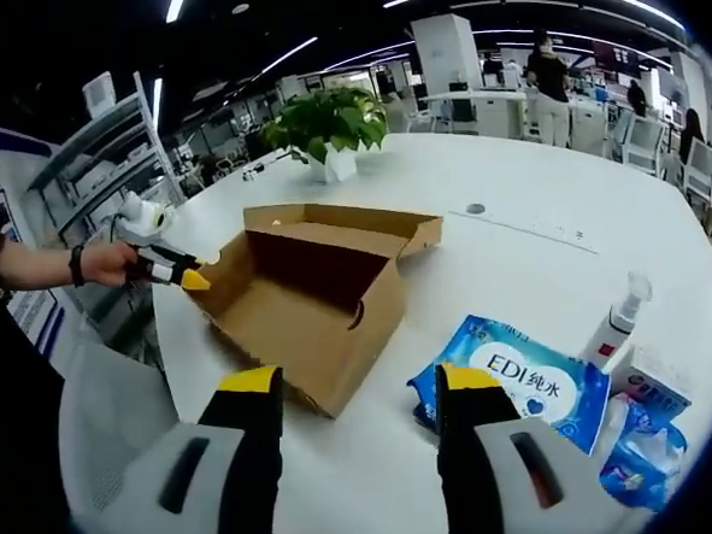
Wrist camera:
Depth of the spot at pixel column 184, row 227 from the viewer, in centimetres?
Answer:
91.0 centimetres.
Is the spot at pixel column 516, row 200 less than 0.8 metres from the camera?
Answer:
Yes.
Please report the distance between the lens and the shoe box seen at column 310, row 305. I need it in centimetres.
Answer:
35.2 centimetres.
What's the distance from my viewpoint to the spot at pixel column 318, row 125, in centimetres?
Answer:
58.7 centimetres.
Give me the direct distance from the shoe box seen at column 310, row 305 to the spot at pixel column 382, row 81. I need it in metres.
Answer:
6.291 metres.
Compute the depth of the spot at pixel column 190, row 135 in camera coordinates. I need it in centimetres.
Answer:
430.2 centimetres.
